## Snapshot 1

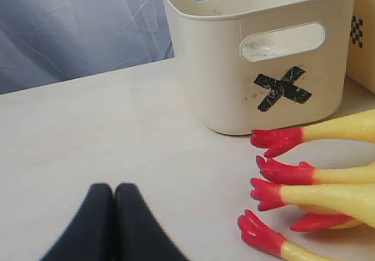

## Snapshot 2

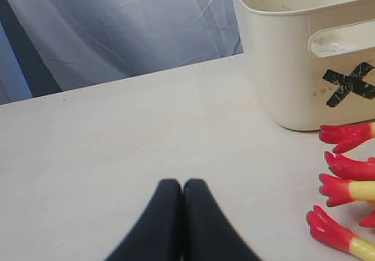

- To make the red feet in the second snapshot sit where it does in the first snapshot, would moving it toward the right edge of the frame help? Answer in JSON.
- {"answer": "no"}
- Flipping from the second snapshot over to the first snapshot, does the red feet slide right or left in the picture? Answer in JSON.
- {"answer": "left"}
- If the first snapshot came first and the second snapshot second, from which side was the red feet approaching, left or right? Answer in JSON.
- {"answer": "left"}
